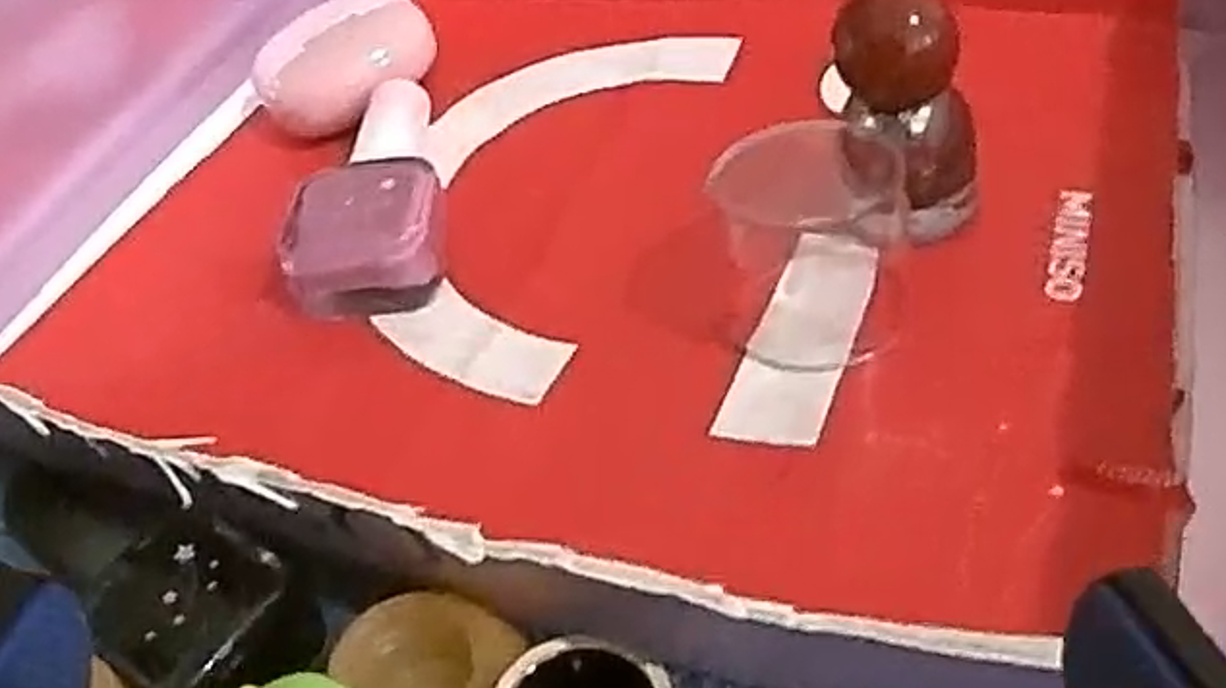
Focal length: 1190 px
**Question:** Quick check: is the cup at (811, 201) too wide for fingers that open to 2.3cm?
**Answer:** yes

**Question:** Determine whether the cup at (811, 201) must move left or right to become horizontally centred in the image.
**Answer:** left

